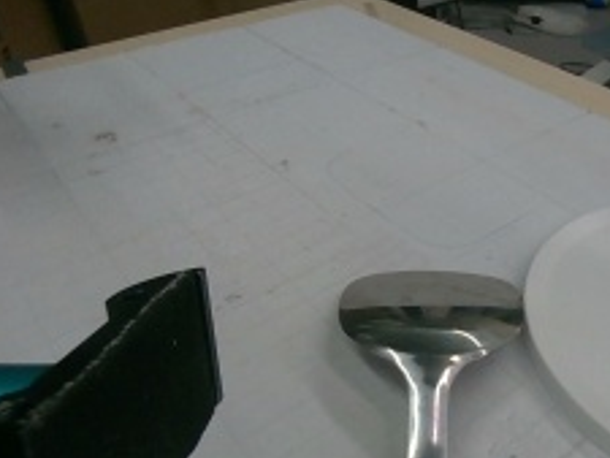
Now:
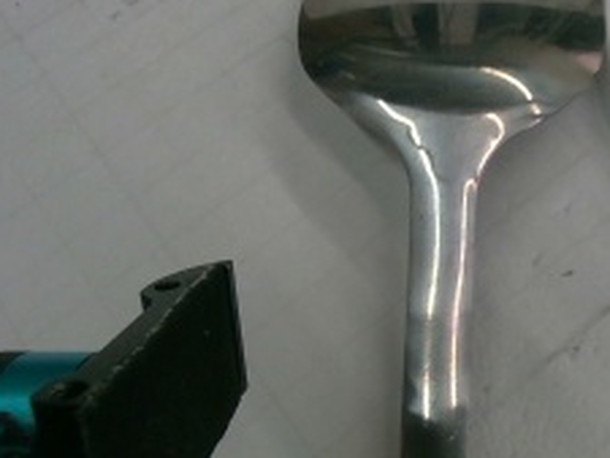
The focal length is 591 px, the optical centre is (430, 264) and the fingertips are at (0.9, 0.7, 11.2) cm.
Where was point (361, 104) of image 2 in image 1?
[376, 349]
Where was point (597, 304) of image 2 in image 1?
out of view
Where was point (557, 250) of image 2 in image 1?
[504, 443]
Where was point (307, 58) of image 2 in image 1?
[343, 325]
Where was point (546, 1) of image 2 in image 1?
[489, 299]
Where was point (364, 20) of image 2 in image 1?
[377, 309]
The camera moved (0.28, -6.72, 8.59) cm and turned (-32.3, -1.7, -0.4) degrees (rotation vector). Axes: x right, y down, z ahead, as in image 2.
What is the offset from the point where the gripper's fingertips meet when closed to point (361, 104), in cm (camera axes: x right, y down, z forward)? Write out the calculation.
Match in image 1: (376, 349)
Lens distortion: small
Corrected for the turn = (376, 349) rotated by (32.3, 1.7, 0.4) degrees = (391, -1)
Parallax in y = -1 - 104 = -105 px
Pixels from centre = -1 - 264 = -265 px
Depth = (focal length * move down - pixels from centre * move ahead) / parallax = (591 * (-6.72) - (-265) * 8.59) / (-105) = (-3971.52 - (-2276.35)) / (-105) = -1695.17 / (-105) = 16.1 cm
Right of the camera = (x - centre x) * depth / focal length = (361 - 430) * 16.1 / 591 = -1.9 cm
Down from the camera = (y - centre y) * depth / focal length = (104 - 264) * 16.1 / 591 = -4.4 cm
From the fingertips = (right, down, depth) - fingertips = (-1.9, -4.4, 16.1) - (0.9, 0.7, 11.2) = (-2.8, -5.1, 4.9) cm
Between the fingers? no
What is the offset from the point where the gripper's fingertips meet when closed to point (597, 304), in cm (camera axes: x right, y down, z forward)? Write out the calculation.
Match in image 1: out of view, so can't triangulate
Depth by eye ≈ 16.9 cm
Right of the camera = (x - centre x) * depth / focal length = (597 - 430) * 16.9 / 591 = 4.8 cm
Down from the camera = (y - centre y) * depth / focal length = (304 - 264) * 16.9 / 591 = 1.1 cm
From the fingertips = (right, down, depth) - fingertips = (4.8, 1.1, 16.9) - (0.9, 0.7, 11.2) = (3.9, 0.4, 5.7) cm
Between the fingers? no
